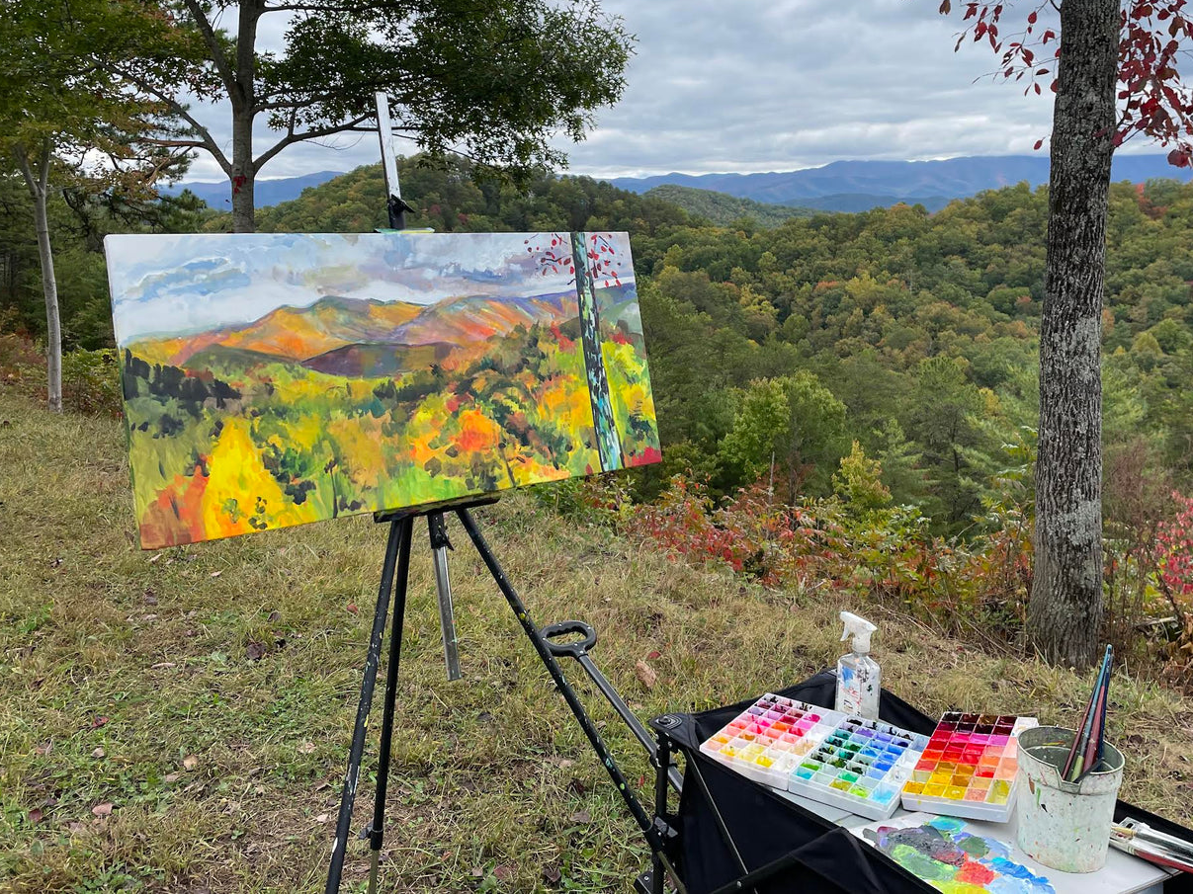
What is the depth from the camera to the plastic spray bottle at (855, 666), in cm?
175.3
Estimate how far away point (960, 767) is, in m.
1.492
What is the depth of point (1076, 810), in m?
1.229
